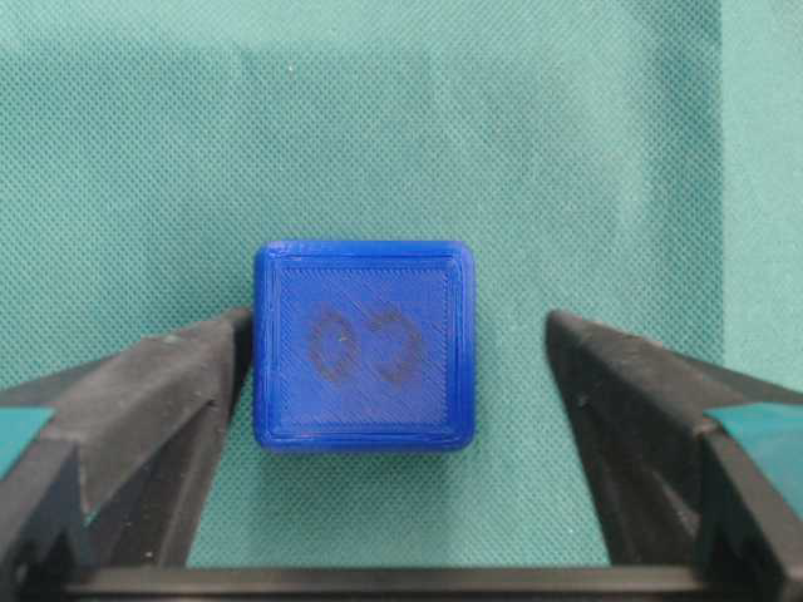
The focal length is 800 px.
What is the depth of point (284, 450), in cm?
13.9
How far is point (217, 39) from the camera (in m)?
0.185
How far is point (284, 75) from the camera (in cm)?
18.5
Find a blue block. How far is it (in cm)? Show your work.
Location: (364, 345)
Edges: (255, 346), (473, 346)
Size in pixels = 473 - 255 = 218 px
Actual size: about 3.8 cm
Distance from the camera = focal length * actual size / size in pixels = 800 * 3.8 / 218 = 13.9 cm
